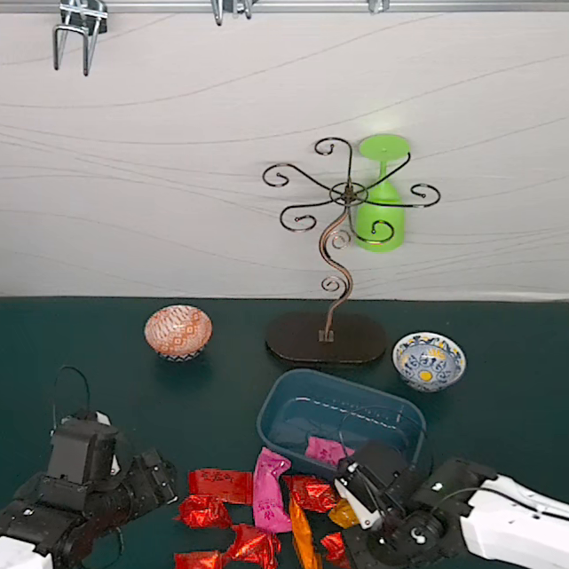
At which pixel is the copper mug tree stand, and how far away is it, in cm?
(325, 337), 117.1 cm
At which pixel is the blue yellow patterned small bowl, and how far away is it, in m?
(434, 361), 1.135 m
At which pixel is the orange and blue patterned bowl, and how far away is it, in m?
(177, 331), 1.177 m
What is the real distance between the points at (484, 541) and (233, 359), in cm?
66.1
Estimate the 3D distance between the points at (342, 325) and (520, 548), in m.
0.65
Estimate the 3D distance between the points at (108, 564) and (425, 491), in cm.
34.2
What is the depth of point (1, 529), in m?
0.58
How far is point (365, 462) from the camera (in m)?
0.67
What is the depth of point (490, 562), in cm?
58.5
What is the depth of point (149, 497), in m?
0.76
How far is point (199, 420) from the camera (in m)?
0.99
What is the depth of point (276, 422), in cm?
105.4
